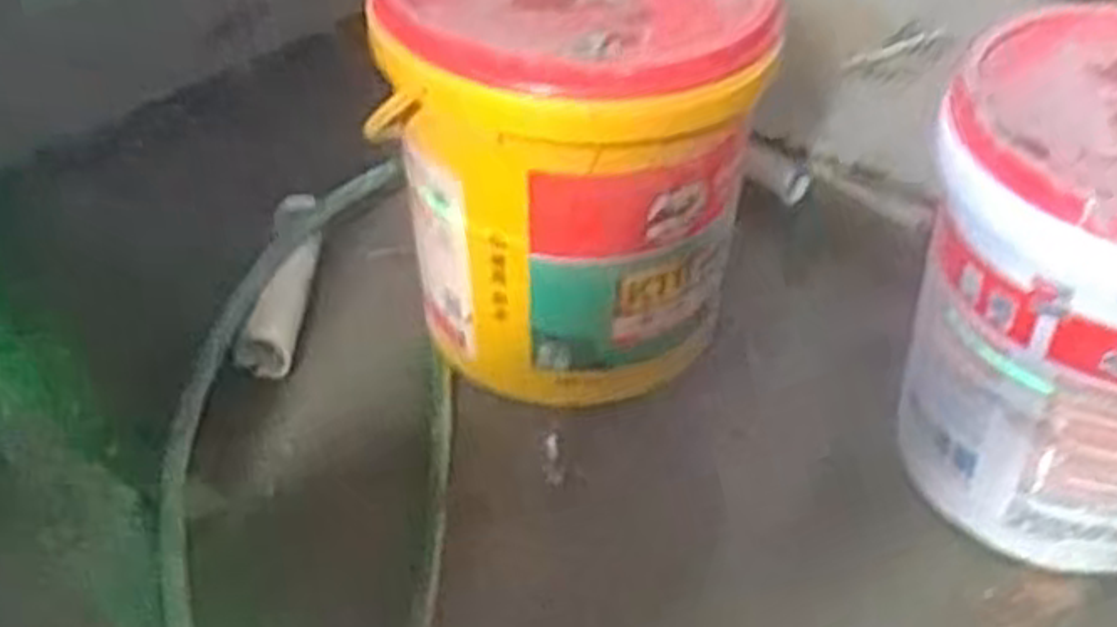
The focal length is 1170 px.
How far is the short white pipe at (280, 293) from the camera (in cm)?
107.8
